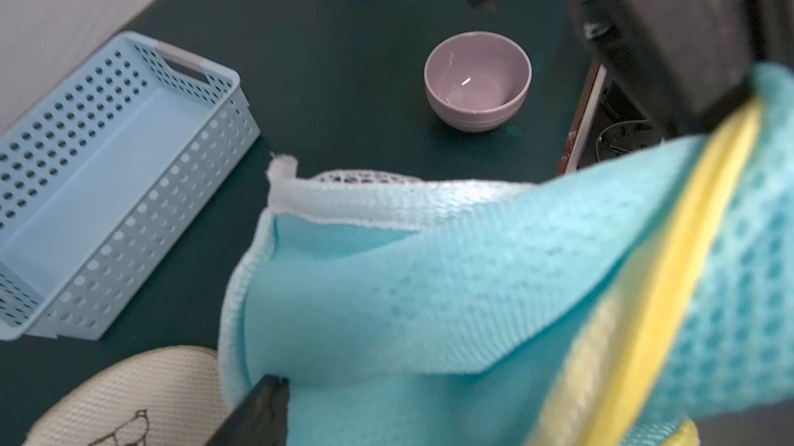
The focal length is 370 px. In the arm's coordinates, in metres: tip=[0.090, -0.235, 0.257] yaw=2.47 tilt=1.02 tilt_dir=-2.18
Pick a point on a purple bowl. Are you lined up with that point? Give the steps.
Purple bowl: at (479, 70)
Going straight down, the gripper lands at: (429, 422)
Error right in the image ≈ 0.077 m
Error up in the image ≈ 0.337 m
Image right, in the arm's axes = (cos(yaw), sin(yaw)) = (cos(2.47), sin(2.47)) = (-0.783, 0.622)
Image up, in the arm's axes = (-sin(yaw), cos(yaw)) = (-0.622, -0.783)
Move = error right · image right + error up · image up = 0.077 · (-0.783, 0.622) + 0.337 · (-0.622, -0.783) = (-0.270, -0.216) m
New position = tip + move = (0.090, -0.235) + (-0.270, -0.216) = (-0.180, -0.451) m
Distance to move = √((-0.270)² + (-0.216)²) = 0.346 m
Lined up (within 0.02 m)? 0.346 ≥ 0.02, so no
